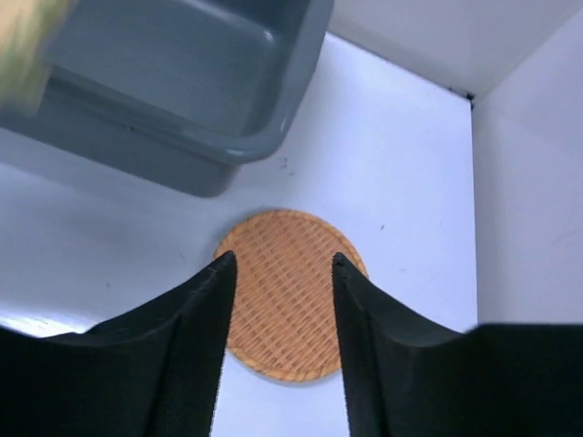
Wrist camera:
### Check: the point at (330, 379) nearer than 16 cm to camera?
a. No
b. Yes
a.

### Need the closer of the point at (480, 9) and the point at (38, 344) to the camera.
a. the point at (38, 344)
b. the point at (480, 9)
a.

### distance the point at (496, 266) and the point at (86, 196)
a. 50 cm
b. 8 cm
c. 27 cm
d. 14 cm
a.

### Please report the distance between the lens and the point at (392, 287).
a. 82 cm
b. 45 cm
b.

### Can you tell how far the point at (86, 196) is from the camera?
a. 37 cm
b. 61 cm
a.

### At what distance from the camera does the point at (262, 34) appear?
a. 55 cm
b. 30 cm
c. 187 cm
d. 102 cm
a.

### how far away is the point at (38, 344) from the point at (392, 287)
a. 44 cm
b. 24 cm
a.

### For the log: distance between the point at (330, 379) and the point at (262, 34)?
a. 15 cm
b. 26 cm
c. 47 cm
c.

